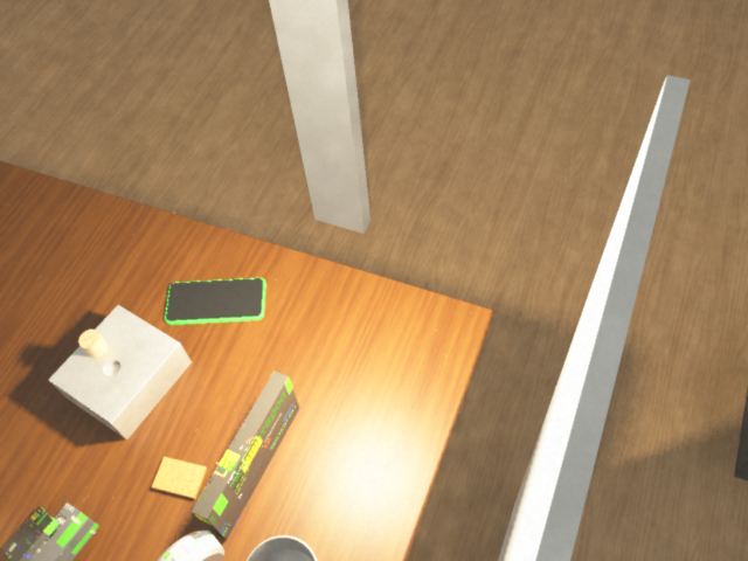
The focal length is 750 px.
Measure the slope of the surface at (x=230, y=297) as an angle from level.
0 deg
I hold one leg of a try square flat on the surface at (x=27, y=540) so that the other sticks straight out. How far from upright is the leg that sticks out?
42 deg
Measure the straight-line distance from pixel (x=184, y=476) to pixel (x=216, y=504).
5 inches
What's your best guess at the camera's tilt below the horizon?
58 deg
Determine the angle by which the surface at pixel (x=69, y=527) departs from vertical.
90 deg
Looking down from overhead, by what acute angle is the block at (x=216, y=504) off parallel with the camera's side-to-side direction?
65 deg
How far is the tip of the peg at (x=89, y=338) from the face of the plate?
1 inch
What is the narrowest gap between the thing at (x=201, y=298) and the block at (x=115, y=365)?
1 inch
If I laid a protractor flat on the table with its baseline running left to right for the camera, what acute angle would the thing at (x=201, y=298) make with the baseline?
2 deg
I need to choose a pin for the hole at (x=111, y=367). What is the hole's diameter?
1 inch
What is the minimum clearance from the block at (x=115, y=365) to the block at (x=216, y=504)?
6 inches
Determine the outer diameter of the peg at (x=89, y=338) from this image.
1 inch
